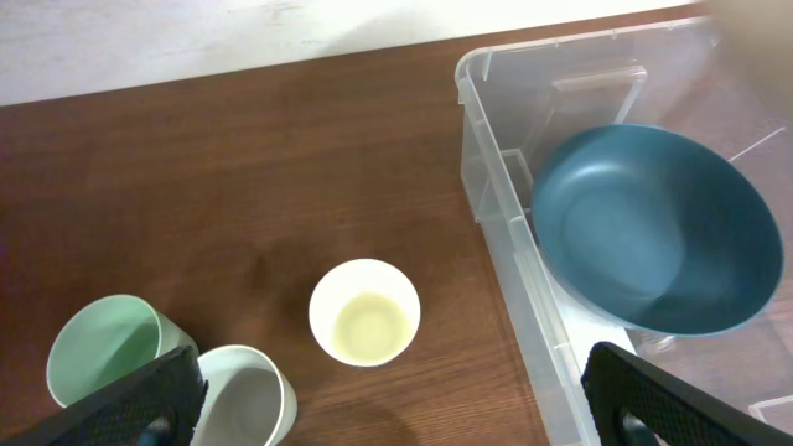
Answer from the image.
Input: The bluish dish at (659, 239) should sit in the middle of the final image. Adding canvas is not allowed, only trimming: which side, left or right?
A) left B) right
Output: A
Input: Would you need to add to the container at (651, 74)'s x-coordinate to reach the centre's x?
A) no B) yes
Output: A
